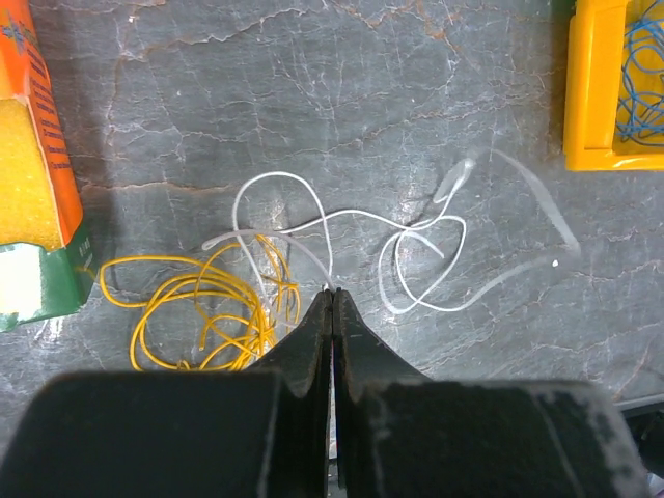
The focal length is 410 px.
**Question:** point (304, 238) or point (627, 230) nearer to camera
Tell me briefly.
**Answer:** The closer one is point (304, 238).

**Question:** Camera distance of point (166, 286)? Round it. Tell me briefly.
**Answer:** I'd say 22 centimetres.

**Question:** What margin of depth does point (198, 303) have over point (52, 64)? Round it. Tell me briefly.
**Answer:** Approximately 5 centimetres.

